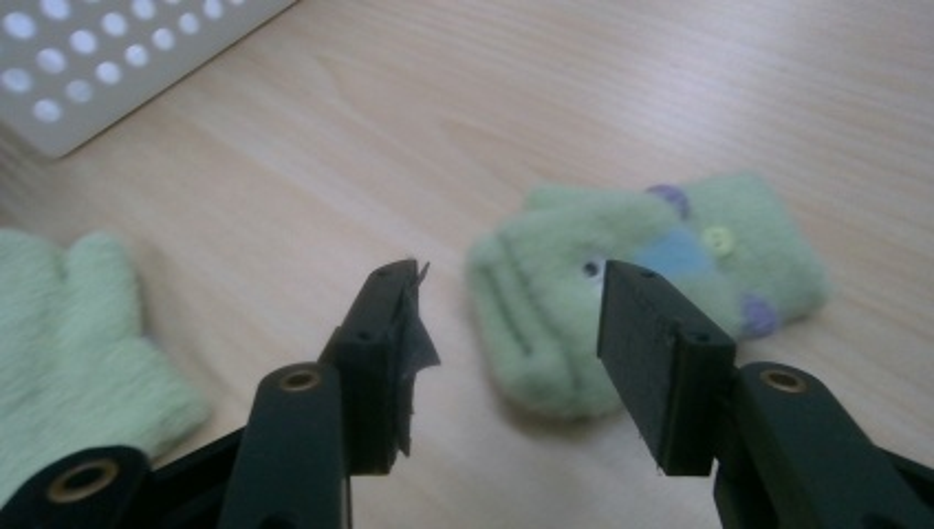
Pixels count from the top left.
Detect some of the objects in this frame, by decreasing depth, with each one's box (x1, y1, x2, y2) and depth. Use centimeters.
1. white perforated plastic basket: [0, 0, 295, 156], 20.4 cm
2. light green fuzzy sock: [467, 174, 828, 419], 15.9 cm
3. light green fuzzy sock: [0, 229, 207, 503], 14.6 cm

